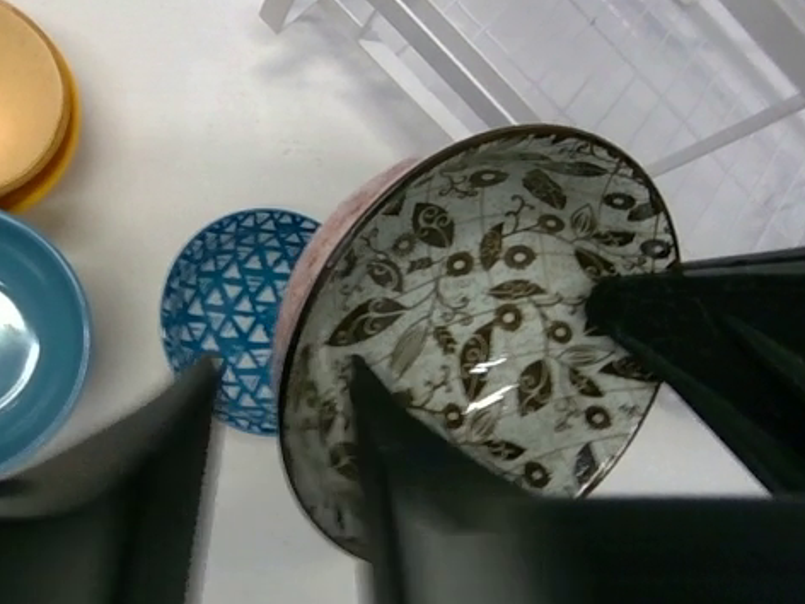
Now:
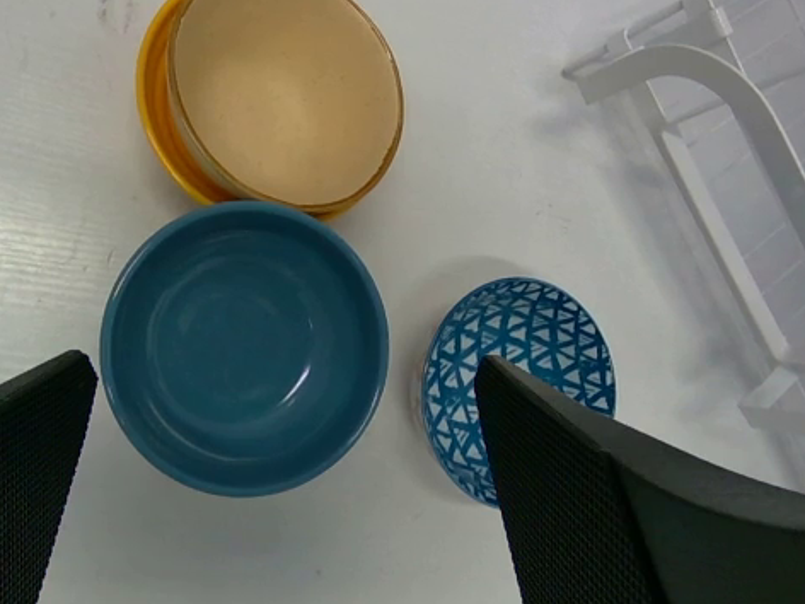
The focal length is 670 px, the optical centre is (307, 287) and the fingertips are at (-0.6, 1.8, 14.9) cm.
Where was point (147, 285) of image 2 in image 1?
out of view
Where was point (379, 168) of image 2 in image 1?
[56, 136]
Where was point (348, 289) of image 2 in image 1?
[36, 261]
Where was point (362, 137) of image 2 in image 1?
[46, 116]
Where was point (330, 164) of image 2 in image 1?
[25, 150]
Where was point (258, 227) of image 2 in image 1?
out of view
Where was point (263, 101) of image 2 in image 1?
out of view
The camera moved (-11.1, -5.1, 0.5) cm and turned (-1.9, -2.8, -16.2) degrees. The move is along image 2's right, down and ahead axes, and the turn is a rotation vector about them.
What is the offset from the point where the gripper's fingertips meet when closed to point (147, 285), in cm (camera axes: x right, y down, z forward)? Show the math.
In image 1: out of view, so can't triangulate
Estimated depth: about 26.6 cm
Right of the camera = (x - centre x) * depth / focal length = (147 - 307) * 26.6 / 670 = -6.4 cm
Down from the camera = (y - centre y) * depth / focal length = (285 - 287) * 26.6 / 670 = -0.1 cm
Offset = (right, down, depth) - fingertips = (-6.4, -0.1, 26.6) - (-0.6, 1.8, 14.9) = (-5.8, -1.9, 11.7) cm
Between the fingers? no
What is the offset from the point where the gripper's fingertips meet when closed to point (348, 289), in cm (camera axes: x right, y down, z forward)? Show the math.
In image 1: (36, 261)
Lens distortion: small
With the camera's turn undone = (36, 261) rotated by (1.9, 2.8, 16.2) degrees = (93, 171)
Parallax in x = 93 - 348 = -255 px
Pixels from centre = 93 - 307 = -214 px
Depth = (focal length * move right - pixels from centre * move ahead) / parallax = (670 * (-11.1) - (-214) * 0.5) / (-255) = (-7437 - (-107)) / (-255) = -7330 / (-255) = 28.7 cm
Right of the camera = (x - centre x) * depth / focal length = (348 - 307) * 28.7 / 670 = 1.8 cm
Down from the camera = (y - centre y) * depth / focal length = (289 - 287) * 28.7 / 670 = 0.1 cm
Offset = (right, down, depth) - fingertips = (1.8, 0.1, 28.7) - (-0.6, 1.8, 14.9) = (2.4, -1.7, 13.8) cm
Between the fingers? no
